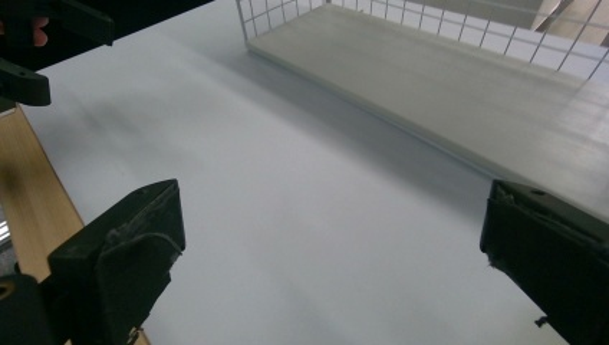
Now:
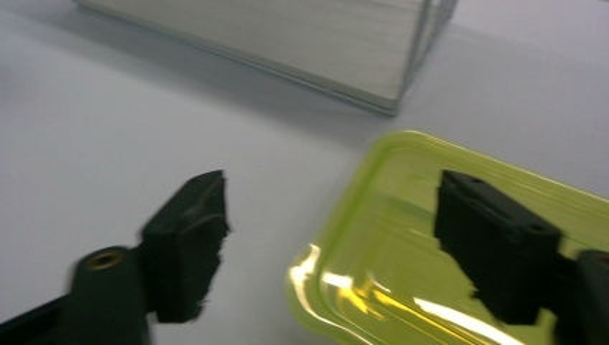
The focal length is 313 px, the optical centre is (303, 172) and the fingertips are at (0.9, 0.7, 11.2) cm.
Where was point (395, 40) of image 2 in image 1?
[602, 138]
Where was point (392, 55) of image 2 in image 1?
[600, 156]
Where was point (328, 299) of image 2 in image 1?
out of view
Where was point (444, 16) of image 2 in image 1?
out of view
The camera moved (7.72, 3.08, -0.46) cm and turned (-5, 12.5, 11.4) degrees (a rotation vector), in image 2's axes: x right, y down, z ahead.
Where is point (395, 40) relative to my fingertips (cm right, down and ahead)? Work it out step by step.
In image 1: (602, 138)
Lens distortion: small
With the camera's turn undone = (602, 138) rotated by (5, -12.5, -11.4) degrees = (484, 73)
Disparity in x = 484 - 395 = 89 px
Pixels from centre = 484 - 303 = 181 px
Depth = (focal length · move right - pixels from centre · move ahead) / disparity = (313 · 7.72 - 181 · (-0.46)) / 89 = (2416.36 - (-83.26)) / 89 = 2499.62 / 89 = 28.1 cm
Right of the camera = (x - centre x) · depth / focal length = (395 - 303) · 28.1 / 313 = 8.3 cm
Down from the camera = (y - centre y) · depth / focal length = (40 - 172) · 28.1 / 313 = -11.9 cm
From the fingertips = (right, down, depth) - fingertips = (8.3, -11.9, 28.1) - (0.9, 0.7, 11.2) = (7.4, -12.6, 16.9) cm
Between the fingers? no
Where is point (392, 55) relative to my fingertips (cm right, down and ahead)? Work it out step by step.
In image 1: (600, 156)
Lens distortion: small
With the camera's turn undone = (600, 156) rotated by (5, -12.5, -11.4) degrees = (485, 89)
Disparity in x = 485 - 392 = 93 px
Pixels from centre = 485 - 303 = 182 px
Depth = (focal length · move right - pixels from centre · move ahead) / disparity = (313 · 7.72 - 182 · (-0.46)) / 93 = (2416.36 - (-83.72)) / 93 = 2500.08 / 93 = 26.9 cm
Right of the camera = (x - centre x) · depth / focal length = (392 - 303) · 26.9 / 313 = 7.6 cm
Down from the camera = (y - centre y) · depth / focal length = (55 - 172) · 26.9 / 313 = -10.1 cm
From the fingertips = (right, down, depth) - fingertips = (7.6, -10.1, 26.9) - (0.9, 0.7, 11.2) = (6.7, -10.8, 15.7) cm
Between the fingers? no
